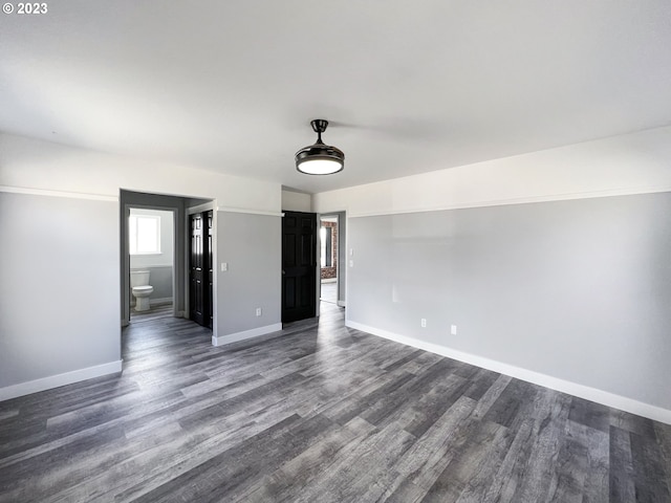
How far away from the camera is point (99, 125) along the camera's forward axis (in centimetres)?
249

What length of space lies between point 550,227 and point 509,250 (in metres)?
0.46

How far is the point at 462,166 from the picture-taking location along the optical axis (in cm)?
366

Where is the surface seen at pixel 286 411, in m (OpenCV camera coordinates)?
(-0.44, 1.44, 2.57)

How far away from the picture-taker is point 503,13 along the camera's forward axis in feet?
4.21

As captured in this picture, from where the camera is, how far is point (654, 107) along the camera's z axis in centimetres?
211

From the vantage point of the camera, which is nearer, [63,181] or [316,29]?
[316,29]

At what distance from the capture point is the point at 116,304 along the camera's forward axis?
331cm

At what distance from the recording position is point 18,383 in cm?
277

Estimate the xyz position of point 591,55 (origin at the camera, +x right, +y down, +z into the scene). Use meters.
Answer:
(1.38, -1.06, 1.54)

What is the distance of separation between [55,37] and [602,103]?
11.1ft

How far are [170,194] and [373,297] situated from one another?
335cm

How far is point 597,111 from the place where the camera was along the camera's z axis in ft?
7.14

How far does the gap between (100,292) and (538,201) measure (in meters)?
4.93

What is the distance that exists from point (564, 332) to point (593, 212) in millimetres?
1234

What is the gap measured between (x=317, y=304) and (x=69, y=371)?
384 centimetres

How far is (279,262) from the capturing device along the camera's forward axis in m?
4.93

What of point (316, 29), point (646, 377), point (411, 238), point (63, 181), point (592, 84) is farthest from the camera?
point (411, 238)

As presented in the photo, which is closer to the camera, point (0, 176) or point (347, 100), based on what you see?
point (347, 100)

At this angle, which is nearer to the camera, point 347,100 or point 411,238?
point 347,100

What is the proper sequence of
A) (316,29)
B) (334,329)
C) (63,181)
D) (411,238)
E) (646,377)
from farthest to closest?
(334,329) → (411,238) → (63,181) → (646,377) → (316,29)

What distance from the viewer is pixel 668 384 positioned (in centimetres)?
243

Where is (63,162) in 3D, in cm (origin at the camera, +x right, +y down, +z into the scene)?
(-283, -92, 298)
